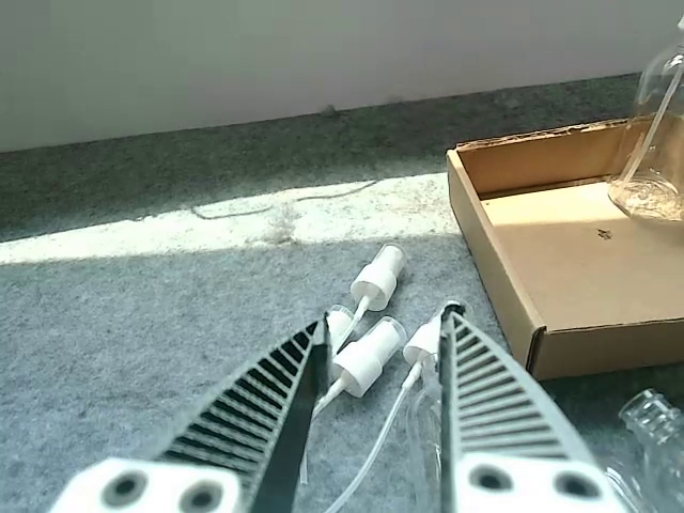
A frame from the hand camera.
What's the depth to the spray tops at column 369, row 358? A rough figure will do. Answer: The depth is 24 centimetres.
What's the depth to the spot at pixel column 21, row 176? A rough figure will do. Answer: The depth is 45 centimetres.
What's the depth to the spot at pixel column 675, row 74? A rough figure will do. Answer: The depth is 25 centimetres.
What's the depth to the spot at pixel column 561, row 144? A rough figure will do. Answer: The depth is 32 centimetres.
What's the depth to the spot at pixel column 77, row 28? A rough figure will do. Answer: The depth is 41 centimetres.
